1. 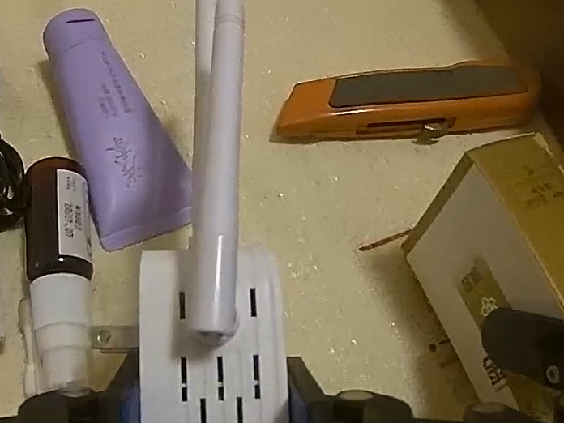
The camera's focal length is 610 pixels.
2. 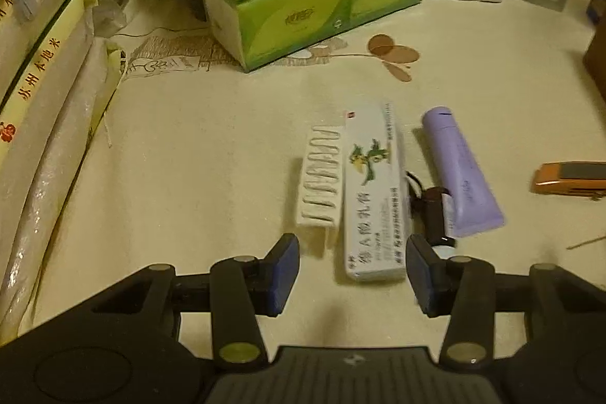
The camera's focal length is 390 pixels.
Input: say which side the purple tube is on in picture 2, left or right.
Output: Right
